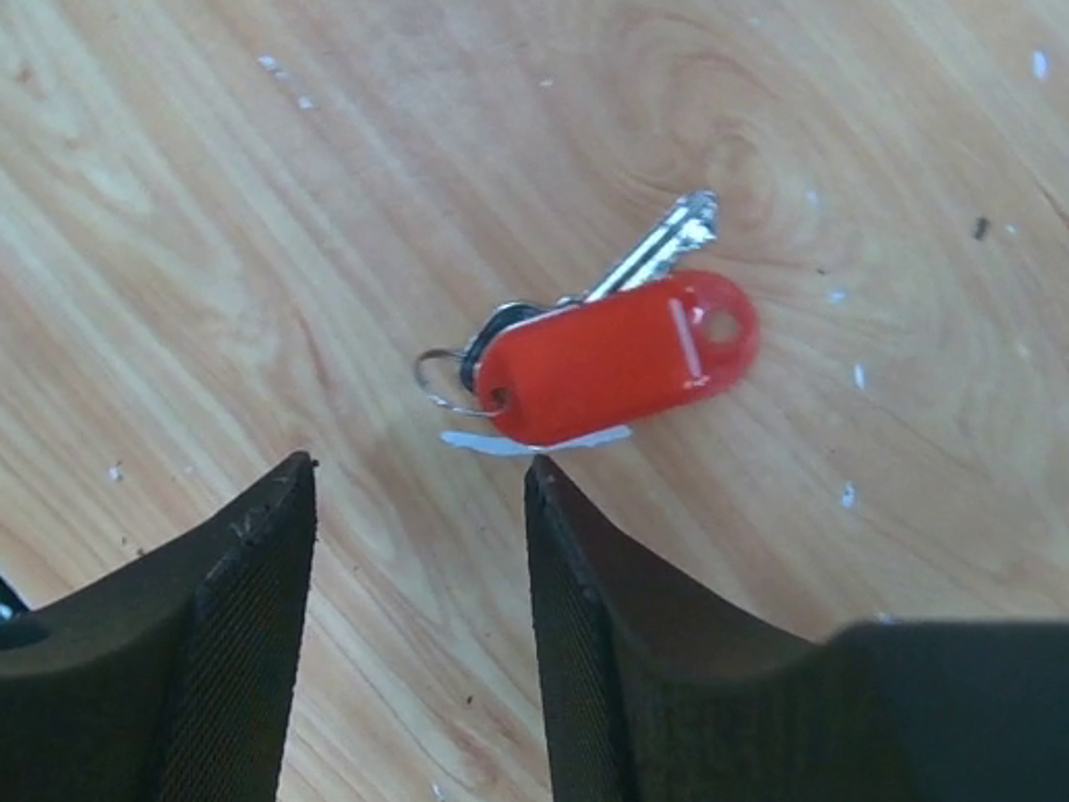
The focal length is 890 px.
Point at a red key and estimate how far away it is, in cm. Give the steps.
Pixel: (605, 363)
Opposite edges: (479, 403), (755, 313)
Span in pixels = sqrt((755 - 479)^2 + (403 - 313)^2) = 290 px
Physical span ≈ 5.0 cm
Depth = focal length * physical span / span in pixels = 890 * 5.0 / 290 = 15.3 cm
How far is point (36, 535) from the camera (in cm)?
18.6
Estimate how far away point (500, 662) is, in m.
0.172
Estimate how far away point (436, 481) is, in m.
0.167
